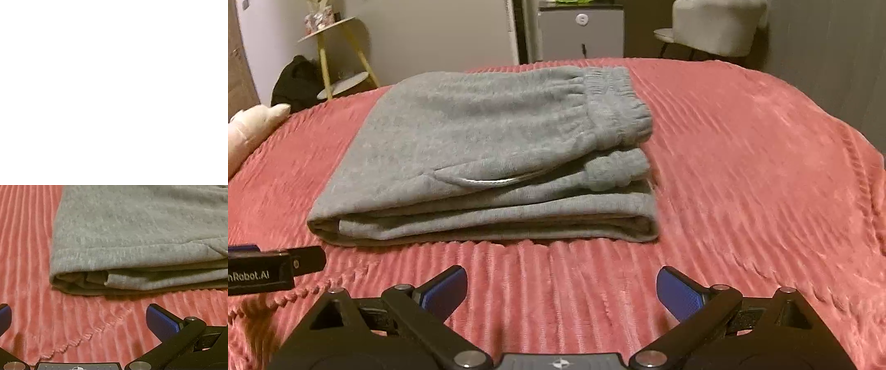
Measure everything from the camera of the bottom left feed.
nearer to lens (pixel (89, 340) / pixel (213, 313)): pixel (89, 340)
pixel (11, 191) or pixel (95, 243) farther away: pixel (11, 191)
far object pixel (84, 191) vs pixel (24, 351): pixel (84, 191)
